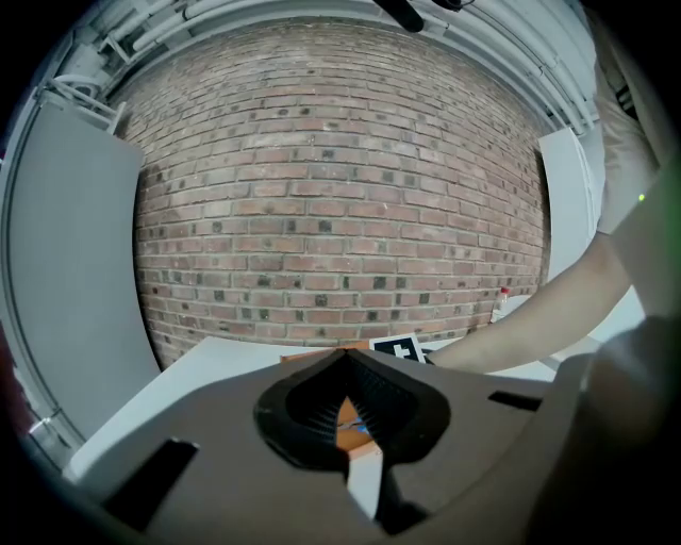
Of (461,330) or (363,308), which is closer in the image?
(363,308)

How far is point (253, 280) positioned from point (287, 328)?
199 millimetres

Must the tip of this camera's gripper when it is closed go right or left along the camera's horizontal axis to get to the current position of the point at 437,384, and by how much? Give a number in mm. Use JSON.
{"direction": "right", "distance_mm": 33}

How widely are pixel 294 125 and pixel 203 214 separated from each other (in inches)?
17.12

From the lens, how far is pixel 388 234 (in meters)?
0.506

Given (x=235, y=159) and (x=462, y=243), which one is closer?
(x=235, y=159)

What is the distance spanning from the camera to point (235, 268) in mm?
478

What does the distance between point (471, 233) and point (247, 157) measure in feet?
2.872

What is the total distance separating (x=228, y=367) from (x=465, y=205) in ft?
3.247

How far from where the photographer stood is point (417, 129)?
454 mm

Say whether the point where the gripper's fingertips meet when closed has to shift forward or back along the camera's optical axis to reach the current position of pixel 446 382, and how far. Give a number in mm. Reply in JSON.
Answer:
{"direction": "back", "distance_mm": 56}

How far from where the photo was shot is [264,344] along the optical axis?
51.9 centimetres

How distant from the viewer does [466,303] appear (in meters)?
0.580

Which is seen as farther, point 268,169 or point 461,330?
point 461,330

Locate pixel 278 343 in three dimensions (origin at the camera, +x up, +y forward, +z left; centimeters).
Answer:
(-25.9, 52.9, 22.9)

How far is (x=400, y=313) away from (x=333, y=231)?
0.371 meters

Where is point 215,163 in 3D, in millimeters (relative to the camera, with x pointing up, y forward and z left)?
(379, 413, 442)

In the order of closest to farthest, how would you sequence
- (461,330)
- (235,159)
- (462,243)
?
(235,159)
(462,243)
(461,330)

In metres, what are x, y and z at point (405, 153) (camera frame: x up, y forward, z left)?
(0.413, 0.467, -0.224)

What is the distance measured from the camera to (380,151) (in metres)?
0.460

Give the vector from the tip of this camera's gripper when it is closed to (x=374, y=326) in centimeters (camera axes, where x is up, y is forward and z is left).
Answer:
(-14.3, 44.1, -10.7)

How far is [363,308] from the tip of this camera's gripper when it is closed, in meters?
0.437

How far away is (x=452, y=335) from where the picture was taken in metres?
0.598

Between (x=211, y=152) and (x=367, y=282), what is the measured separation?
73.4 centimetres

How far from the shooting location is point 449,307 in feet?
1.877

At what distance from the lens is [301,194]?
0.462 m

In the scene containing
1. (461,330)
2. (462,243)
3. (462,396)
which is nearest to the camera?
(462,396)
